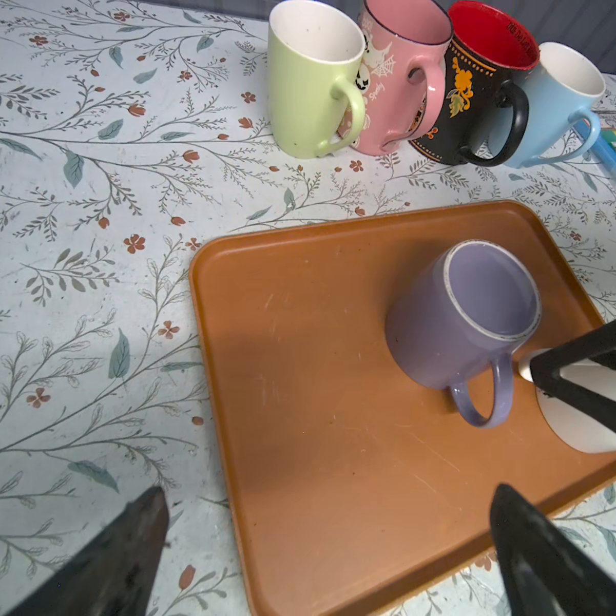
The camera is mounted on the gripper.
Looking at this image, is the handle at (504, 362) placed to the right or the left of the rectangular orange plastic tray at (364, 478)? right
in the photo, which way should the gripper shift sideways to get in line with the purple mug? right
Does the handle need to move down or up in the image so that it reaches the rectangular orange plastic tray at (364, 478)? down
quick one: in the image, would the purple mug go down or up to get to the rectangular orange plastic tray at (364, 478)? down
